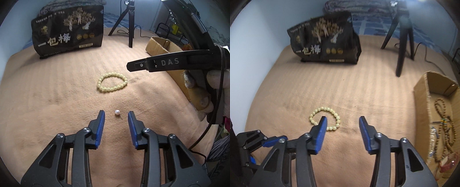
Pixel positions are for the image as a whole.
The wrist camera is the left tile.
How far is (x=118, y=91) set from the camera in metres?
0.182

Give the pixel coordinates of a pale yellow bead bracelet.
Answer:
(112, 84)

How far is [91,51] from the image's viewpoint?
25.1cm

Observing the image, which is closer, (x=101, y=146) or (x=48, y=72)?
(x=101, y=146)

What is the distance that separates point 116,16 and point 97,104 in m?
1.203

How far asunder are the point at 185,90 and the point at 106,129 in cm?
24.6

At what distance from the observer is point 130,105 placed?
0.167 m

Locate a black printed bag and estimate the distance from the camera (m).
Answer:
(67, 30), 0.187 m

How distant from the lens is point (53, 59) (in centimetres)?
21.0

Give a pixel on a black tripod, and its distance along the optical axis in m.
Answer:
(131, 25), 0.263 m

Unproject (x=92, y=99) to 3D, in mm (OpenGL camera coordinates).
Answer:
(-43, -16, -162)

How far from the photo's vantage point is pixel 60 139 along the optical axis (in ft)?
0.191

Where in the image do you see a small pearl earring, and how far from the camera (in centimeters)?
(117, 112), 15.1 centimeters

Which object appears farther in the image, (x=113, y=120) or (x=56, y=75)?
(x=56, y=75)

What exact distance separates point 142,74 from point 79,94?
0.162 metres

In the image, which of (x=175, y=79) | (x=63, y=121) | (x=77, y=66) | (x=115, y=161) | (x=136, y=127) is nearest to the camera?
(x=136, y=127)

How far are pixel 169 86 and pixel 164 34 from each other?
2537 millimetres

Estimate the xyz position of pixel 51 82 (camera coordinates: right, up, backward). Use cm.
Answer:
(-14.7, 1.9, -16.6)

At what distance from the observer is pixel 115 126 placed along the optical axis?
0.141m

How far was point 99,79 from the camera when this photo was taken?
187 mm

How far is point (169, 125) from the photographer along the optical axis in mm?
153

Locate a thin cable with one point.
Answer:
(140, 31)
